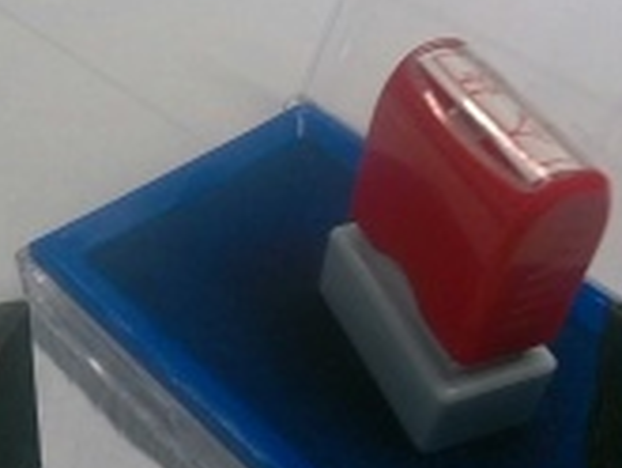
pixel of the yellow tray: Not visible.
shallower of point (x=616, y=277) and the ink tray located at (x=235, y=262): The ink tray located at (x=235, y=262).
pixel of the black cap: Can't see any black cap.
